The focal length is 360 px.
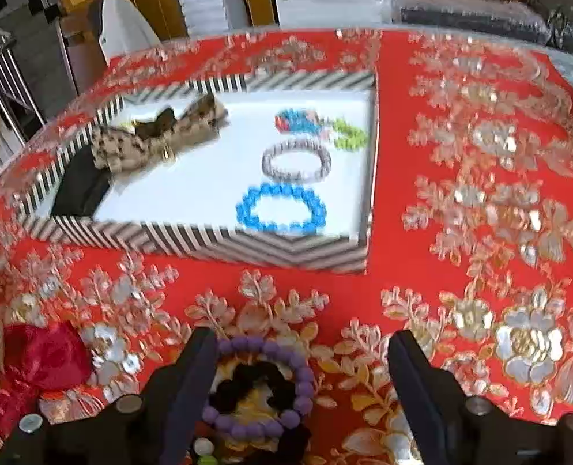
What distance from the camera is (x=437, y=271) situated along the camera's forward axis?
0.21 m

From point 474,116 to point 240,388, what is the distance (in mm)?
337

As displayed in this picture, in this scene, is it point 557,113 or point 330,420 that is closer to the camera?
point 330,420

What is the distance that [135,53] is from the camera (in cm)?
66.1

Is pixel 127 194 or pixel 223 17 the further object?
pixel 223 17

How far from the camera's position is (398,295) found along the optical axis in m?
0.20

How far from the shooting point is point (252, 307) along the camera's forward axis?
216 millimetres

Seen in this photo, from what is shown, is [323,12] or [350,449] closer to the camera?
[350,449]

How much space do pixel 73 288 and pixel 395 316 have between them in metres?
0.24

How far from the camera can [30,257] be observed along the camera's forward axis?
0.29 meters

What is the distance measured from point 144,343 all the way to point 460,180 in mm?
266

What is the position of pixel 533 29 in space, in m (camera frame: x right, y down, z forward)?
(0.488, -0.415, 0.491)

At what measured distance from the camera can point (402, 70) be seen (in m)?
0.41

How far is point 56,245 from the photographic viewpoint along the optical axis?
28.9 centimetres

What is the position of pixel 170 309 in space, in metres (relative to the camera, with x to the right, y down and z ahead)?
(-0.077, 0.051, 0.223)

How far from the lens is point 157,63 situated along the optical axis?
23.75 inches

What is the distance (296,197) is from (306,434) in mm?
171
